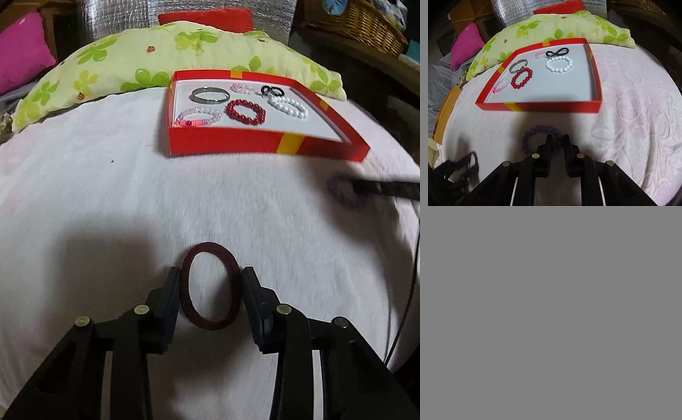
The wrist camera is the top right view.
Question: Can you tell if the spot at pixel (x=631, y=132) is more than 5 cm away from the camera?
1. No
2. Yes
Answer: 2.

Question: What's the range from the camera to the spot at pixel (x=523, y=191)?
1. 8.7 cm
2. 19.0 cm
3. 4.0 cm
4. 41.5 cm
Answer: 3.

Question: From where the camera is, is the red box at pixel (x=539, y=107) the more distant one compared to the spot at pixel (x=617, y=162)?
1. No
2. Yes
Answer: 2.

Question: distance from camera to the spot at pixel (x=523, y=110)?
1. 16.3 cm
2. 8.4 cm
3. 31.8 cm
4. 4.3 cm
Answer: 1.

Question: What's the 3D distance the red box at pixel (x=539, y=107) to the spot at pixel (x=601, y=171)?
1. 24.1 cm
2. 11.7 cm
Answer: 2.

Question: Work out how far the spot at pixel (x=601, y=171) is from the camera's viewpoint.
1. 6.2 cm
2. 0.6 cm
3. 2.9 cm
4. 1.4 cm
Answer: 1.

